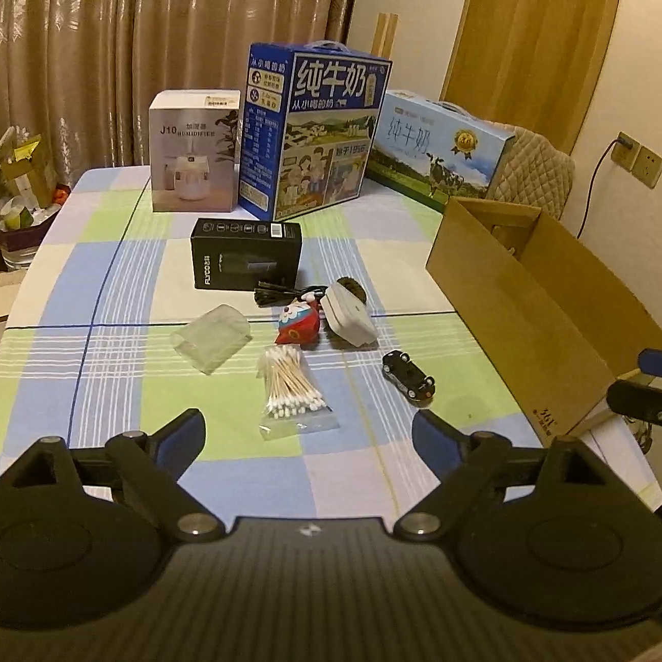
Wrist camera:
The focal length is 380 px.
<question>What is the maximum extent of the black flyco box near (236, 253)? [cm] Tell me briefly.</question>
<answer>12.5 cm or so.</answer>
<question>Measure the width of the black flyco box near (236, 253) from the image. [cm] Answer in a sentence.</question>
<answer>I'd put it at 8.5 cm.</answer>
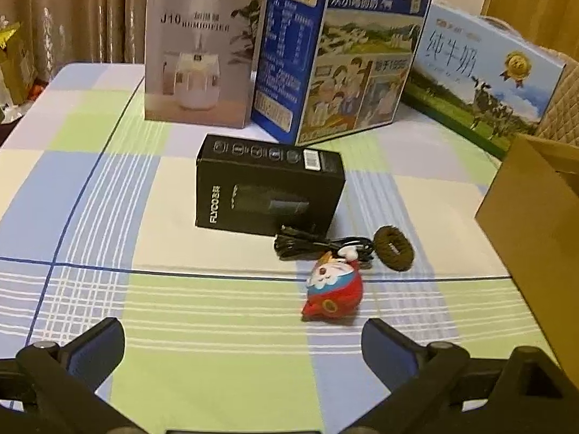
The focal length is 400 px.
<question>What is the maximum extent of the black product box near (255, 187)? [cm] Tell me briefly.</question>
<answer>12.6 cm or so.</answer>
<question>Measure the width of the black product box near (255, 187) from the image. [cm] Answer in a sentence.</question>
<answer>I'd put it at 8.5 cm.</answer>
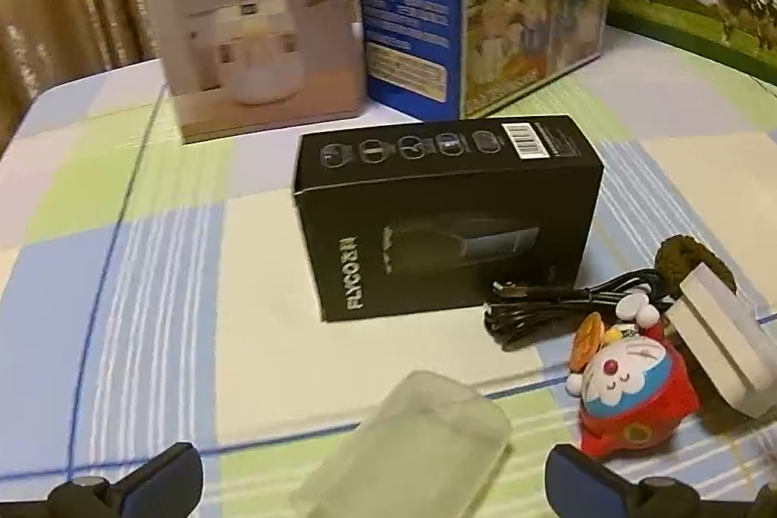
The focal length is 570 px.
<question>Measure the width of the black rectangular box near (413, 217) from the image. [cm] Answer in a sentence.</question>
<answer>I'd put it at 8.5 cm.</answer>
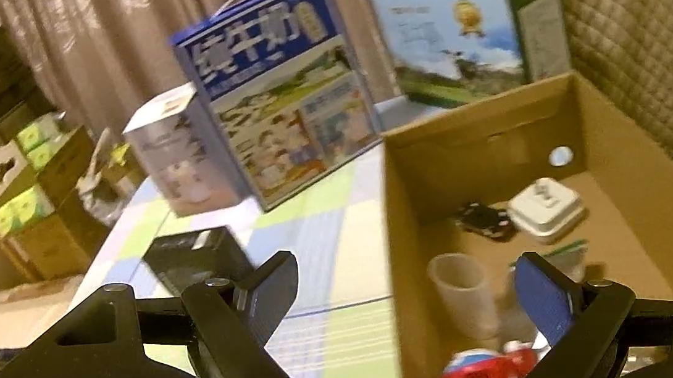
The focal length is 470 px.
<question>Measure the width of the white charger near (546, 208) from the image. [cm] Answer in a sentence.</question>
<answer>I'd put it at 6.4 cm.</answer>
